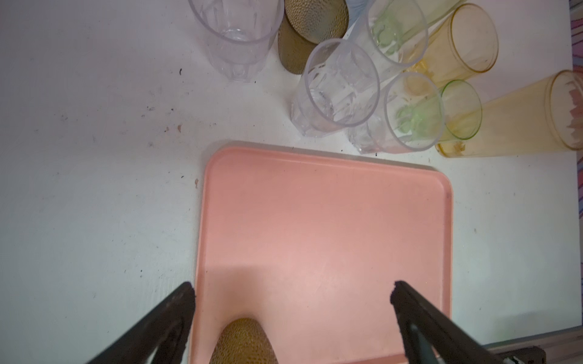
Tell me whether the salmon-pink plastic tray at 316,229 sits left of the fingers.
No.
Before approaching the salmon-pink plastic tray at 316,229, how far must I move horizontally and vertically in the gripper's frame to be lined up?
1.4 in to the right; 3.8 in down.
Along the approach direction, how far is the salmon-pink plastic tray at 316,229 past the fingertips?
6.3 in.
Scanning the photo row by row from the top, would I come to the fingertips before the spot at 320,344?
Yes.
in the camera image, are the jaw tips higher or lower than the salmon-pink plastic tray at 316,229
Lower.
